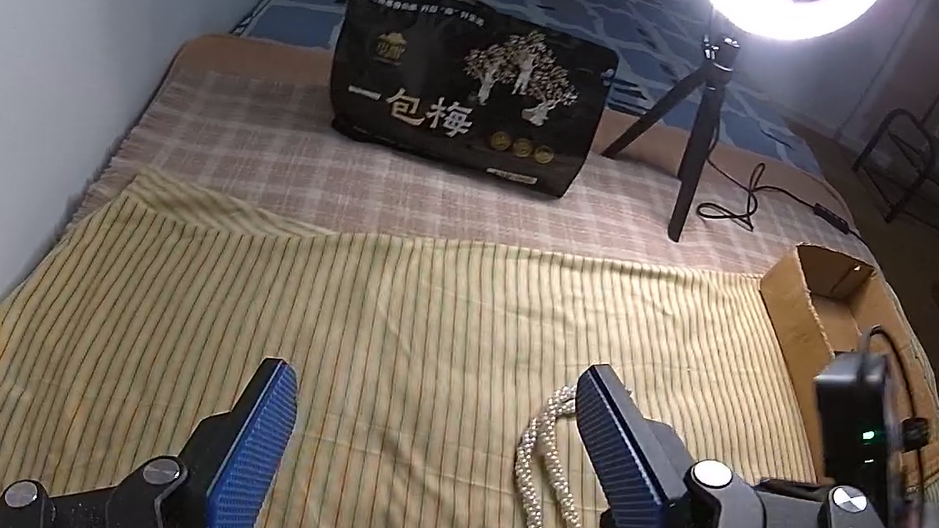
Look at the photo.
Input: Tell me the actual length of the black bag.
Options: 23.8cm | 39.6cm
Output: 23.8cm
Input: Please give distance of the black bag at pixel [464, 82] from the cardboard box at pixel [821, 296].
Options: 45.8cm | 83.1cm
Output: 45.8cm
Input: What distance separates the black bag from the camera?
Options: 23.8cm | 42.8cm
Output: 42.8cm
